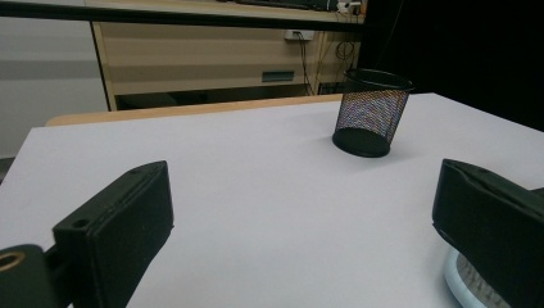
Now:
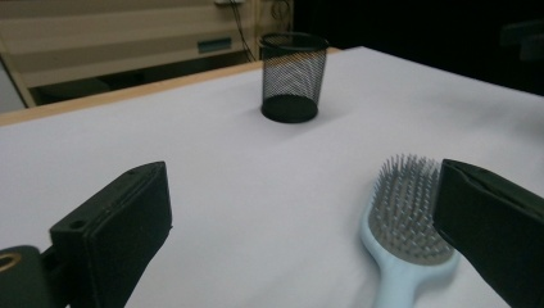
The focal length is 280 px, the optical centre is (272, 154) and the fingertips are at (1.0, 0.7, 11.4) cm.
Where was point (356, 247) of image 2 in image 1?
[436, 290]
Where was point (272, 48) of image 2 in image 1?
[357, 81]
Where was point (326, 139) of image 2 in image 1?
[398, 177]
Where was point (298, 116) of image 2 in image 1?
[370, 150]
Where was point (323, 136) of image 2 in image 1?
[395, 174]
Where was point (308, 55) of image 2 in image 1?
[389, 94]
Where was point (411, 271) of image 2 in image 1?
out of view
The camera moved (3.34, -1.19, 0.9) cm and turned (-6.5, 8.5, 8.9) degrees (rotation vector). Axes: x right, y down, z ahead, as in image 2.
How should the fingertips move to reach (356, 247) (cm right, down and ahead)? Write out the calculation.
In image 1: (436, 290)
Lens distortion: small
Corrected for the turn = (436, 290) rotated by (6.5, -8.5, -8.9) degrees = (393, 224)
Shift in x = 393 - 356 = 37 px
Pixels from centre = 393 - 272 = 121 px
Depth = (focal length * move right - pixels from centre * move ahead) / shift = (280 * 3.34 - 121 * 0.9) / 37 = (935.2 - 108.9) / 37 = 826.3 / 37 = 22.3 cm
Right of the camera = (x - centre x) * depth / focal length = (356 - 272) * 22.3 / 280 = 6.7 cm
Down from the camera = (y - centre y) * depth / focal length = (247 - 154) * 22.3 / 280 = 7.4 cm
Offset = (right, down, depth) - fingertips = (6.7, 7.4, 22.3) - (1.0, 0.7, 11.4) = (5.7, 6.7, 10.9) cm
Is that point where the fingertips would close? no
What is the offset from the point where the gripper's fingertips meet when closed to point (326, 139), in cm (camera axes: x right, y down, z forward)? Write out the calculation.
In image 1: (398, 177)
Lens distortion: small
Corrected for the turn = (398, 177) rotated by (6.5, -8.5, -8.9) degrees = (351, 129)
Shift in x = 351 - 326 = 25 px
Pixels from centre = 351 - 272 = 79 px
Depth = (focal length * move right - pixels from centre * move ahead) / shift = (280 * 3.34 - 79 * 0.9) / 25 = (935.2 - 71.1) / 25 = 864.1 / 25 = 34.6 cm
Right of the camera = (x - centre x) * depth / focal length = (326 - 272) * 34.6 / 280 = 6.7 cm
Down from the camera = (y - centre y) * depth / focal length = (139 - 154) * 34.6 / 280 = -1.9 cm
Offset = (right, down, depth) - fingertips = (6.7, -1.9, 34.6) - (1.0, 0.7, 11.4) = (5.7, -2.6, 23.2) cm
Is that point where the fingertips would close? no
